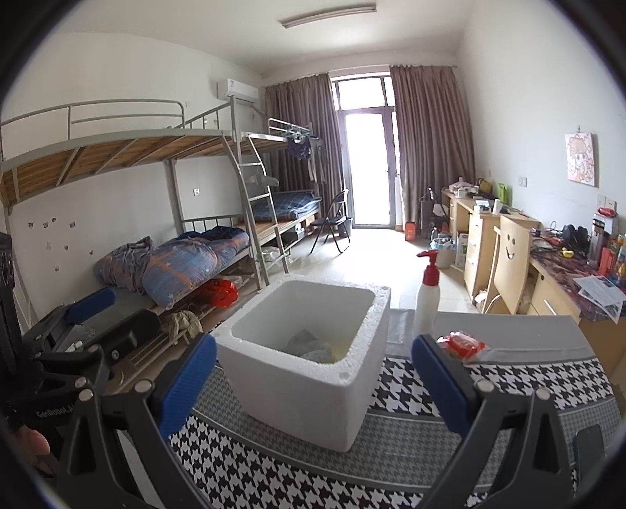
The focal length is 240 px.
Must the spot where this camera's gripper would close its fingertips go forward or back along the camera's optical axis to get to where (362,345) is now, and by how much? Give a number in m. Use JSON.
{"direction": "forward", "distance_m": 0.088}

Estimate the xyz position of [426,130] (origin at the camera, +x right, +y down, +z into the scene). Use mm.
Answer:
(1687, -2035, 2867)

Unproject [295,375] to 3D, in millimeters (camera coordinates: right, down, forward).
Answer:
(-16, 96, 196)

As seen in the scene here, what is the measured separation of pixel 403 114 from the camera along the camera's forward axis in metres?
2.896

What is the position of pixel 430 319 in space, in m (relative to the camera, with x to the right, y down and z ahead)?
(0.183, 0.082, 0.336)

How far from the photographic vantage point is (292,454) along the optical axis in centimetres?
24.4

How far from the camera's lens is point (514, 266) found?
2.765 ft

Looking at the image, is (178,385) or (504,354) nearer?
(178,385)

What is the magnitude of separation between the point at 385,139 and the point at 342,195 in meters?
1.405

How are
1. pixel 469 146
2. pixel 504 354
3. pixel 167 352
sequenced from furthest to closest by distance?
1. pixel 469 146
2. pixel 167 352
3. pixel 504 354

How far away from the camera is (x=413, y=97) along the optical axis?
270.9 centimetres

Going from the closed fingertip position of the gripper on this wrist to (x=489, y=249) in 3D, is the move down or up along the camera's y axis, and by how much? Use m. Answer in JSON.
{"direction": "up", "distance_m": 0.167}

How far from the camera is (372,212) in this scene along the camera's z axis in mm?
3844

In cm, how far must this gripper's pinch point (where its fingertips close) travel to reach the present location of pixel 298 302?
23.9

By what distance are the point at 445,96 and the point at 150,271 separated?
4.124 meters

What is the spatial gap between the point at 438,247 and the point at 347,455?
2.422 meters

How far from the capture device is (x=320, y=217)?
3.819 meters

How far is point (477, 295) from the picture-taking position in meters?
1.614

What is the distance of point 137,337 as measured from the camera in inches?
4.04

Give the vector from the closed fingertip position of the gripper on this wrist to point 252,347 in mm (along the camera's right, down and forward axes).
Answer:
(-63, 45, 101)

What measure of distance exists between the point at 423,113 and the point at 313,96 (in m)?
1.759

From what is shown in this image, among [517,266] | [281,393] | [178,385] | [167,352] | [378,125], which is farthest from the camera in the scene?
[378,125]

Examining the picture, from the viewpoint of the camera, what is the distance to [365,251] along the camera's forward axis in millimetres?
3020

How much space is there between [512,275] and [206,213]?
3.101 m

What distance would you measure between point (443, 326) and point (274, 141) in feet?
8.777

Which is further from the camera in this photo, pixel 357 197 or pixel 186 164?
pixel 357 197
